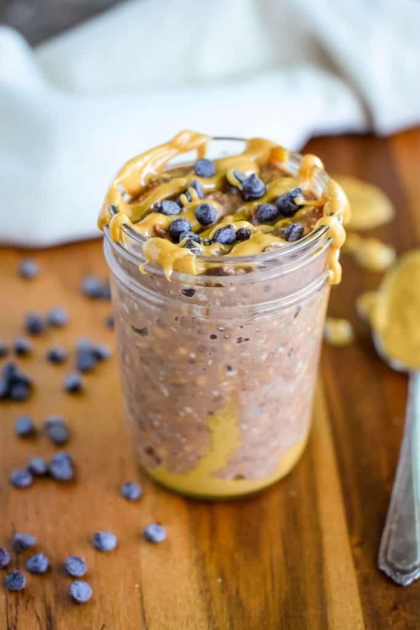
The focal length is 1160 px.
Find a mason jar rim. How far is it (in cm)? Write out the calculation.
Location: (243, 258)
Edge pixels: (113, 243), (326, 226)
Apparent span = sqrt((326 - 113)^2 + (243 - 226)^2) = 214 px
Actual span ≈ 6.8 cm
Depth = focal length * actual span / apparent span = 1160 * 6.8 / 214 = 36.9 cm
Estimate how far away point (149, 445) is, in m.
0.422
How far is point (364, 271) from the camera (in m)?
0.527
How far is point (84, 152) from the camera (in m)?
0.539
